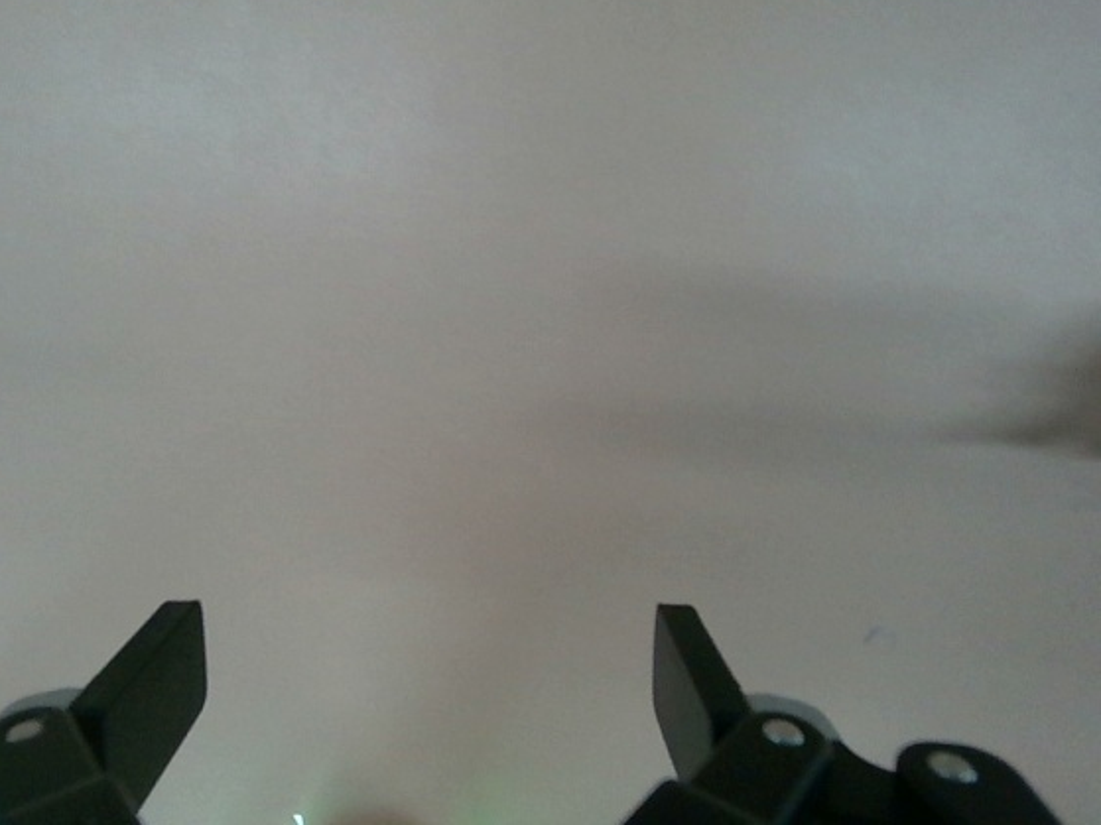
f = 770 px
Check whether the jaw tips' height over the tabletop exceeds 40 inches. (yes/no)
no
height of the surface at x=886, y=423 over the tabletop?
~0.0 inches
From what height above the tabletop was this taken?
~22.2 inches
